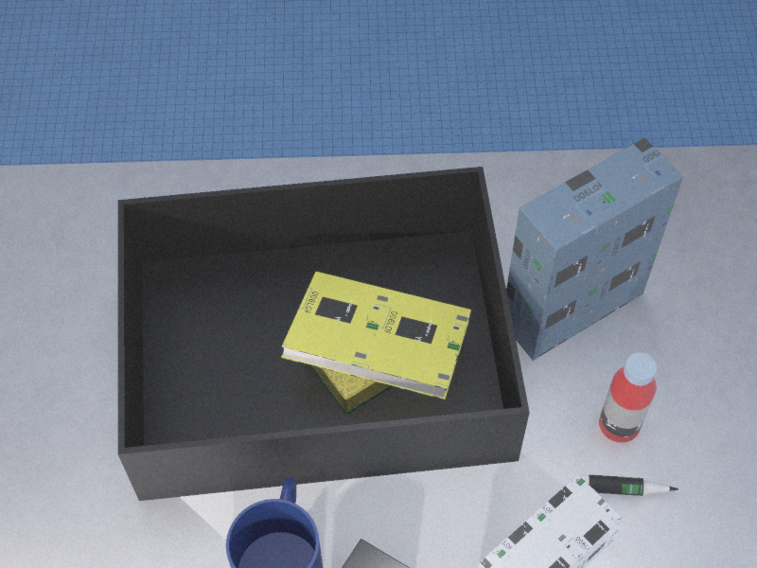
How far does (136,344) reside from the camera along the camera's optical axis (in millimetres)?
1347

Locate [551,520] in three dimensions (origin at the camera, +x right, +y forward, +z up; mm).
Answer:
(168, 1217, -230)

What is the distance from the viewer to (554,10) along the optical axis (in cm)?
253.7

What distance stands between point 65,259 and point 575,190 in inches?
23.91

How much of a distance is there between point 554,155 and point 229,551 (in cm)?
64.6

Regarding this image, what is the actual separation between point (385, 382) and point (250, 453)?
0.161m

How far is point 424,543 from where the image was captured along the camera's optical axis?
127.5cm

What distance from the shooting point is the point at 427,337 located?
4.339ft

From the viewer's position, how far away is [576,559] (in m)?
1.196

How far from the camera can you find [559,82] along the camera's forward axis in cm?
243.9

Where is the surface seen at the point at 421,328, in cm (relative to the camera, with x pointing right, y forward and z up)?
(4.6, 133.2, -4.7)

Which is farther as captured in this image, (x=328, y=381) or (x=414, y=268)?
(x=414, y=268)

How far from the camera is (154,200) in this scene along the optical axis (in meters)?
1.353

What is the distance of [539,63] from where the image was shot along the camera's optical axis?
97.02 inches

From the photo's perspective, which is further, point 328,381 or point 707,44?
point 707,44

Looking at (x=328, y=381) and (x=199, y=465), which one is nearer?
(x=199, y=465)

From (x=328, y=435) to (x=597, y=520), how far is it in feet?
0.900
